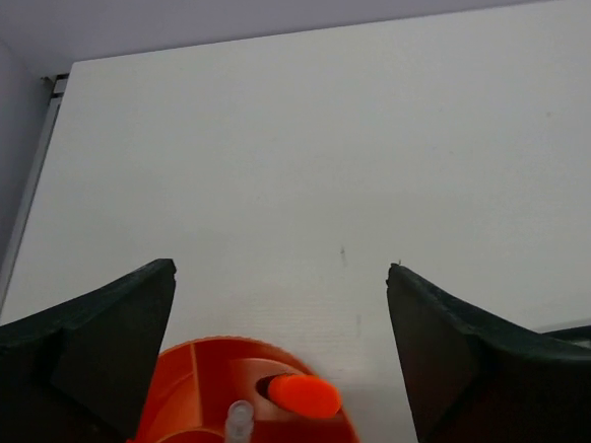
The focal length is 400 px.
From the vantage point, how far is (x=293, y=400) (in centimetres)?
17.8

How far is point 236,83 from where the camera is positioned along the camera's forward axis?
0.420 m

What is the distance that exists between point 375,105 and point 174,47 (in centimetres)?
24.4

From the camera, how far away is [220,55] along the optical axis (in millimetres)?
442

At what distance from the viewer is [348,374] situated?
0.282 m

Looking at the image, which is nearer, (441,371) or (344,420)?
(441,371)

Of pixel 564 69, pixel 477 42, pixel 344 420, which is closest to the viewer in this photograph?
pixel 344 420

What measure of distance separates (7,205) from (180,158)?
196 mm

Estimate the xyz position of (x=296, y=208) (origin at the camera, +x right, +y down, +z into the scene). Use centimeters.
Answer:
(0.0, -1.1, 34.6)

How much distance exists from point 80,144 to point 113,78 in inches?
3.56

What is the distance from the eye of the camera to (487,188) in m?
0.332

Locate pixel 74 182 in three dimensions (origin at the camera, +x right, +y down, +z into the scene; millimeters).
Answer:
(-218, -38, 391)

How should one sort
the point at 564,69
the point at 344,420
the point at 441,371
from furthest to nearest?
the point at 564,69, the point at 344,420, the point at 441,371

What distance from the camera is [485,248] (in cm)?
30.9

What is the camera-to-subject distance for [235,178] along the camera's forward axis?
36.8cm

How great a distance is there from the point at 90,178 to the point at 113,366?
33.7 centimetres

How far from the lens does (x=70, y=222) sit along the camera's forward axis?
0.371 meters

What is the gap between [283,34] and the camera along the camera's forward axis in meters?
0.443

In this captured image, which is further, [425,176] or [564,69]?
[564,69]

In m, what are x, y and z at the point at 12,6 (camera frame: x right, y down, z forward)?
(-0.287, -0.218, 0.404)

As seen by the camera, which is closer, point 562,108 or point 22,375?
point 22,375

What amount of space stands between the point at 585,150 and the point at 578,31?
0.144 meters

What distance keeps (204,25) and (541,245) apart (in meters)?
0.392
